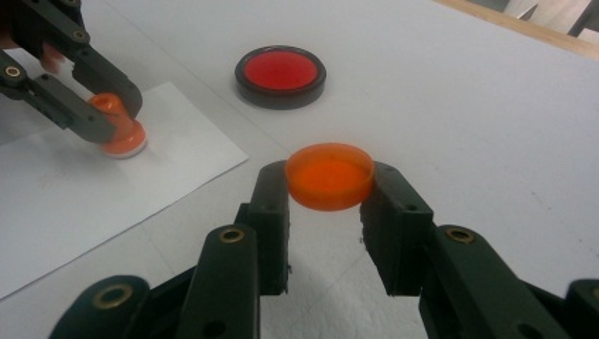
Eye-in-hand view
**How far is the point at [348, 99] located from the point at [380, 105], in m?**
Looks like 0.024 meters.

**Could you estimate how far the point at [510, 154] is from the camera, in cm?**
Maybe 20.0 centimeters.

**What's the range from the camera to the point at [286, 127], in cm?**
It's roughly 20.8 centimeters from the lens.

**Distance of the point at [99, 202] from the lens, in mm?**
Maybe 163 millimeters.

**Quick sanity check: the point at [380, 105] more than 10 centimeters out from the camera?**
yes

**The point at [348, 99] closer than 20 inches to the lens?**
yes

